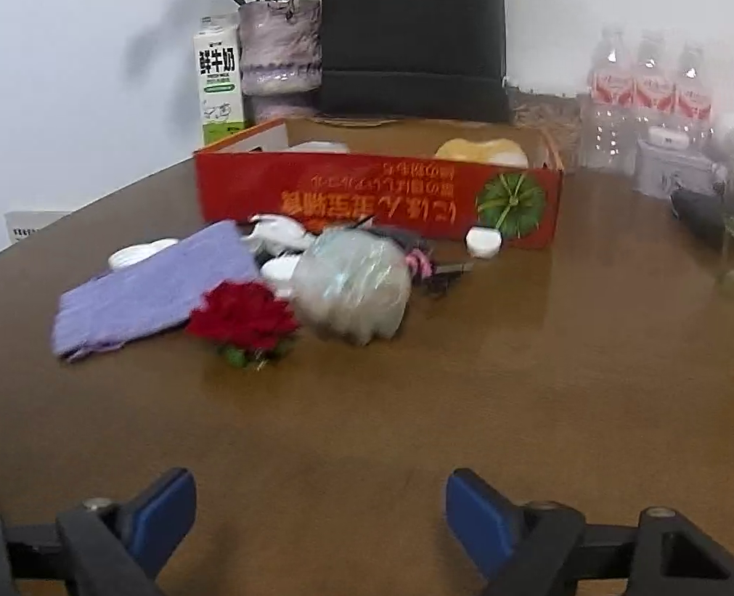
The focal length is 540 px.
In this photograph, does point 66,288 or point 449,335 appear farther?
point 66,288

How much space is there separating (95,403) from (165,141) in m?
0.852

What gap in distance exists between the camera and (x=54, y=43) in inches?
37.77

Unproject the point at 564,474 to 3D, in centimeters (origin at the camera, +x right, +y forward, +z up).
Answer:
(8.8, 21.7, -7.5)

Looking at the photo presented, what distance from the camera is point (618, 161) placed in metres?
0.709

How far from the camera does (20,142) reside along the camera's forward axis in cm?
110.8

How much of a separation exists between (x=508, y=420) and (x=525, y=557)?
0.602 feet

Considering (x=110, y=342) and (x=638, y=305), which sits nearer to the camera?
(x=110, y=342)

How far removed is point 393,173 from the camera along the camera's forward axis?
44.2 cm

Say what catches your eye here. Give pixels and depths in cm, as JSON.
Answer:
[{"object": "brown table", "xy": [469, 407], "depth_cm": 26.0}, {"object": "flower vase", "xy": [276, 51], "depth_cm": 72.2}, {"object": "purple cloth pouch", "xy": [153, 291], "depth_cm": 34.4}, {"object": "dark hair clip", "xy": [440, 273], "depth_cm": 37.6}, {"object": "red cardboard box", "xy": [378, 200], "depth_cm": 45.7}, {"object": "milk carton", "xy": [218, 77], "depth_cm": 79.2}]

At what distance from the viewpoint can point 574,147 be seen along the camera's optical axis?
67.3cm

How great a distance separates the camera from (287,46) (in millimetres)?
720

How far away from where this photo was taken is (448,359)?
0.974ft

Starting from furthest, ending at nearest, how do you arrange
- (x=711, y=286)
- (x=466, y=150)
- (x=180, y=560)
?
(x=466, y=150) > (x=711, y=286) > (x=180, y=560)

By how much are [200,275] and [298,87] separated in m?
0.494

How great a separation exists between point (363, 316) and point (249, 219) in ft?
0.805

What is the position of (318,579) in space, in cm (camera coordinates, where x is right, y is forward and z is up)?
(-1.6, 17.3, -10.0)

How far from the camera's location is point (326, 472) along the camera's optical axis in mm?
222
